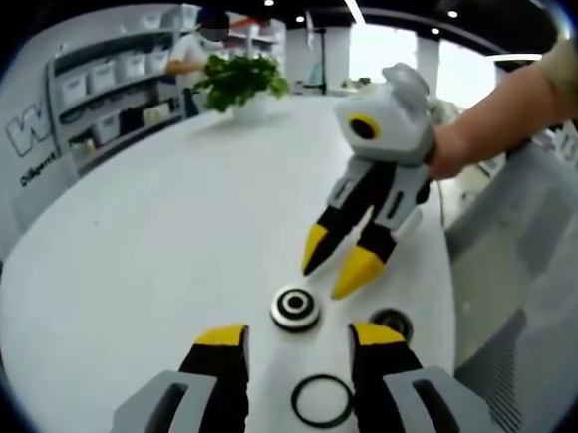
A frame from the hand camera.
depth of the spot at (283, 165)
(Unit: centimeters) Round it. 42
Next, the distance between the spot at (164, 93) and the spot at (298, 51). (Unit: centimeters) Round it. 353
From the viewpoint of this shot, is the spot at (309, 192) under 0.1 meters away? Nope.
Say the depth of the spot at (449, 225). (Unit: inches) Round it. 10
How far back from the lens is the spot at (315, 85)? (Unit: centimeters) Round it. 176
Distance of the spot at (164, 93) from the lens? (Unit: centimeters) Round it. 210
